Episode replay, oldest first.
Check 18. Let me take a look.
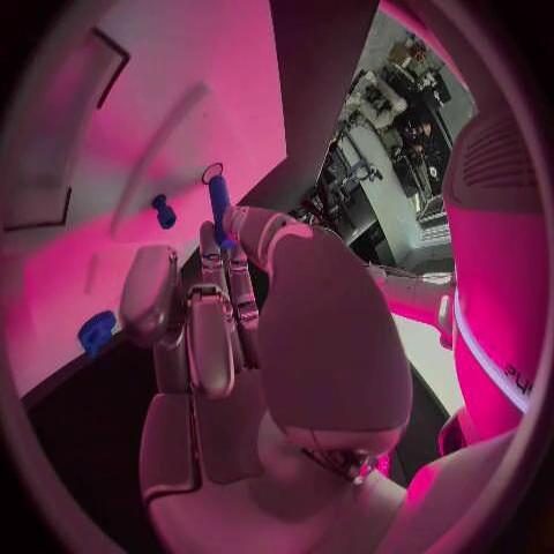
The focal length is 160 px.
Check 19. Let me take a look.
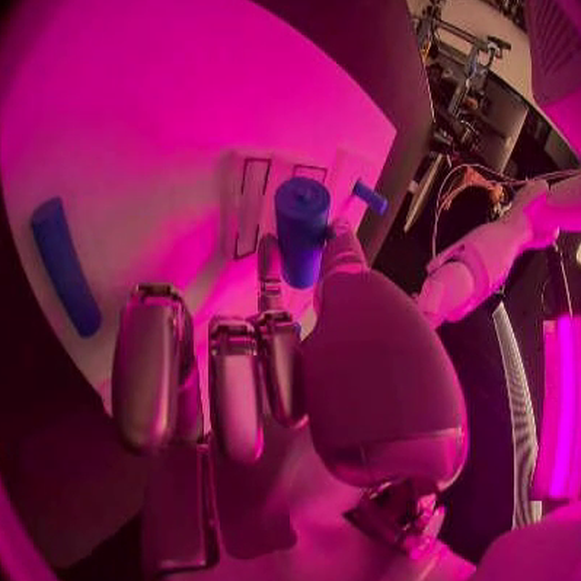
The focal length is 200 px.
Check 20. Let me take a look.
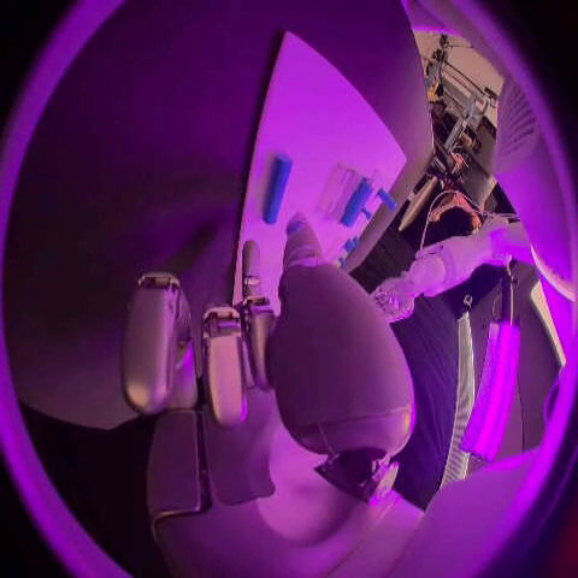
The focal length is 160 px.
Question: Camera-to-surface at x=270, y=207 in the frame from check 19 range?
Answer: 12.8 cm

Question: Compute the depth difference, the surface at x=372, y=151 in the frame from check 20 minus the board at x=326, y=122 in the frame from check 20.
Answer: 6.7 cm

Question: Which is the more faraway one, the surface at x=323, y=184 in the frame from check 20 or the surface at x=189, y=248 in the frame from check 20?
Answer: the surface at x=323, y=184 in the frame from check 20

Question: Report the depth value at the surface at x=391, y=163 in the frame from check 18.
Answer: 186.4 cm

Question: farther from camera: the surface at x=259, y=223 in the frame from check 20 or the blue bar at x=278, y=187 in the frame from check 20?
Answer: the surface at x=259, y=223 in the frame from check 20

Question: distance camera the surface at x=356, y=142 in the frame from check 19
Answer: 18.3 cm

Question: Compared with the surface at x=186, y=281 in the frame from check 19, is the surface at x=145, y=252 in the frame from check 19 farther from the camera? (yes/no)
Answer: no

